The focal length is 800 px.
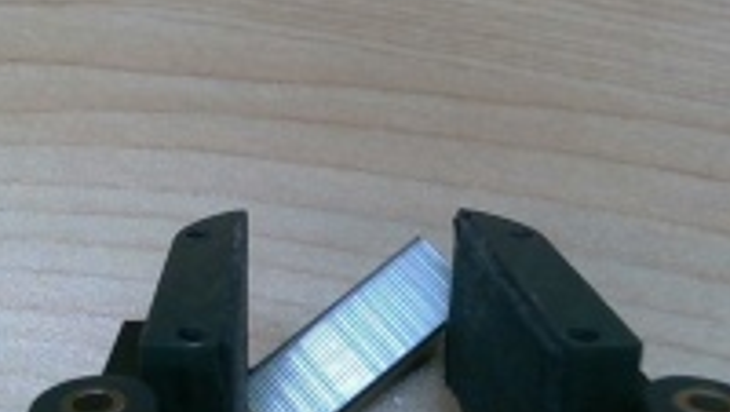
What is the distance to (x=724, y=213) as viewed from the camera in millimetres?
129

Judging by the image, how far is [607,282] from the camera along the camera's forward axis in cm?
12.4

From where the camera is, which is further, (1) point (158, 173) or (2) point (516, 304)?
(1) point (158, 173)

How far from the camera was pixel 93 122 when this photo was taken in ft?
0.443

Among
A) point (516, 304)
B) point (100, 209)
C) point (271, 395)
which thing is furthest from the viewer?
point (100, 209)

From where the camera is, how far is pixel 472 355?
8.9cm

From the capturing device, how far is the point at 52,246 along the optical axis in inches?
4.92

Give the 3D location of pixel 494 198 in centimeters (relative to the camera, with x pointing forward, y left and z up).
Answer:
(13.0, -2.0, 0.1)

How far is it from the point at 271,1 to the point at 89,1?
35 millimetres

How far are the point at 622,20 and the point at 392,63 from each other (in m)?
0.041

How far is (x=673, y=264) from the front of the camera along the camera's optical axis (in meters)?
0.126

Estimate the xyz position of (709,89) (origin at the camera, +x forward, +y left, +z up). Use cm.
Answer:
(13.9, -5.7, 1.9)

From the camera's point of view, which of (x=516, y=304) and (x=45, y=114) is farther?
(x=45, y=114)

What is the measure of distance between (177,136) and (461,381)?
0.205 ft

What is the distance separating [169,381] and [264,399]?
38 mm

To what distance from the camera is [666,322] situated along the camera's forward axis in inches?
4.80

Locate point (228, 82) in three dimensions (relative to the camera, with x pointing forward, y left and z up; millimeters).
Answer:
(139, 24, 22)

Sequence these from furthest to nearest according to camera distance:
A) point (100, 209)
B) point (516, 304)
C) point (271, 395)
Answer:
point (100, 209), point (271, 395), point (516, 304)

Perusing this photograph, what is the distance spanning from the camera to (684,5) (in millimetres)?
146

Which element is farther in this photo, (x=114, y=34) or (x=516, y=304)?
(x=114, y=34)

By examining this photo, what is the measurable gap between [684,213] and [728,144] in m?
0.015

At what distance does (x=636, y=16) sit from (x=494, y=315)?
0.083 m

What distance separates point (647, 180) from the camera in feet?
0.432
